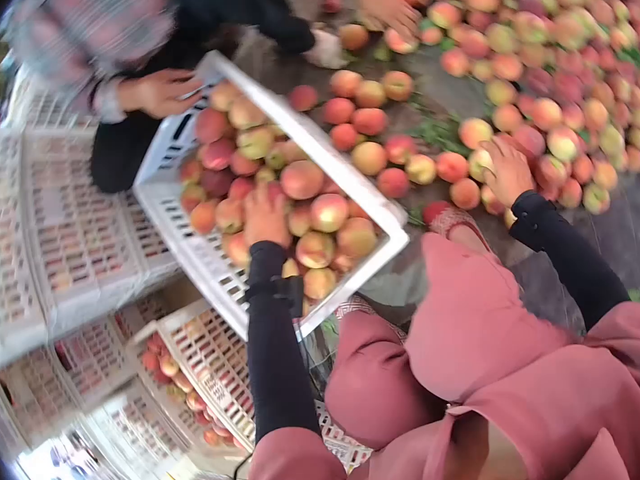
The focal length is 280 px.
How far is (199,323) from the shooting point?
73.7 cm

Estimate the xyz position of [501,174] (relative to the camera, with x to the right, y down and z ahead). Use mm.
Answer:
(301, -111, 382)

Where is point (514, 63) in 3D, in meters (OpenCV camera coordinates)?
(0.391, -0.377, 0.383)

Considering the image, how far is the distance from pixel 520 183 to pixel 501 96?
0.262 metres

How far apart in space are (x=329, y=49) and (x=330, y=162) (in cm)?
40.7

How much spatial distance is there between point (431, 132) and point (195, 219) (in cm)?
58.3

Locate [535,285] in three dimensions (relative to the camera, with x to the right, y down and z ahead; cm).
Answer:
(52.7, 11.6, 52.6)

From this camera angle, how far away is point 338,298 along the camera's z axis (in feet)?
1.357

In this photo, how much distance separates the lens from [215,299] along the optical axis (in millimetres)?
494

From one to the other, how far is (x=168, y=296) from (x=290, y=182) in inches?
31.87

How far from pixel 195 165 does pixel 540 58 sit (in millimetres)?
808

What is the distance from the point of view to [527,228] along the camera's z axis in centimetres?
34.3

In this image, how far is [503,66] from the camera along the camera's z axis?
40.2 cm

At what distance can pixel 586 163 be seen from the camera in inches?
15.06

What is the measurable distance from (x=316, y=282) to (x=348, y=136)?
333 mm

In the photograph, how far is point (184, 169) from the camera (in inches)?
23.05

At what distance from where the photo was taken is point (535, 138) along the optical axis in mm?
395

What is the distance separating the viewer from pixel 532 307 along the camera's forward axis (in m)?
0.537
